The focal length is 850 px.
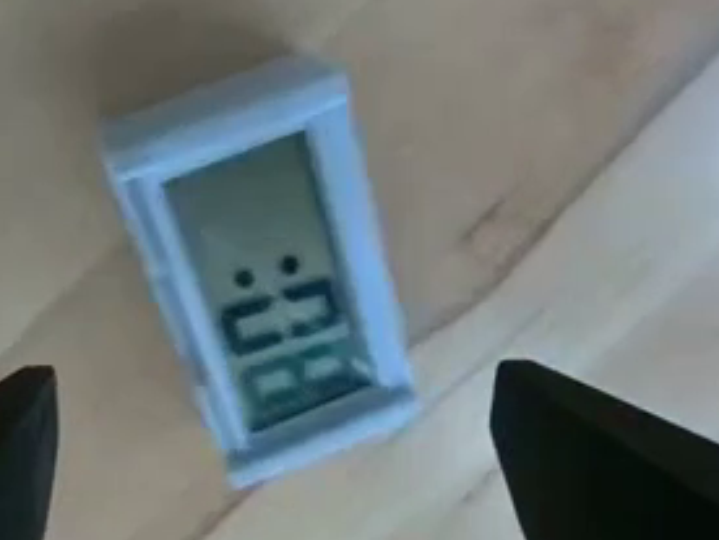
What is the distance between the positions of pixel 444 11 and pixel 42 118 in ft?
0.210

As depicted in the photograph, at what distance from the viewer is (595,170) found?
160mm

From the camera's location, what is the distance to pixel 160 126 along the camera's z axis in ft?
0.380

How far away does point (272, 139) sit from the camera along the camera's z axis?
0.118m

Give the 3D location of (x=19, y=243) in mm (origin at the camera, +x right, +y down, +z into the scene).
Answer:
(-52, -4, 125)

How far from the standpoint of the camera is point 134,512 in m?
0.152

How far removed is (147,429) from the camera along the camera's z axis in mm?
146

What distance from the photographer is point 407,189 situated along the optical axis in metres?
0.147

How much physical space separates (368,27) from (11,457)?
0.276ft

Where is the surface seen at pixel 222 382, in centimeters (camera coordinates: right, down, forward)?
(-2.2, 1.7, 13.2)

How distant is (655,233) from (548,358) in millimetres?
31

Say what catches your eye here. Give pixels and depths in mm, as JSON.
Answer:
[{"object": "small white clock", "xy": [261, 272], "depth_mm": 127}]

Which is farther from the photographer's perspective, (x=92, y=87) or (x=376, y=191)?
(x=376, y=191)

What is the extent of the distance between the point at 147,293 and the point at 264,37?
4.4 cm

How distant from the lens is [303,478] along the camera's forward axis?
0.164 metres

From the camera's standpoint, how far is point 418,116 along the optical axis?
0.467 ft

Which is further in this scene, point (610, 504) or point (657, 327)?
point (657, 327)

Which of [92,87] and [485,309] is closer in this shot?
[92,87]
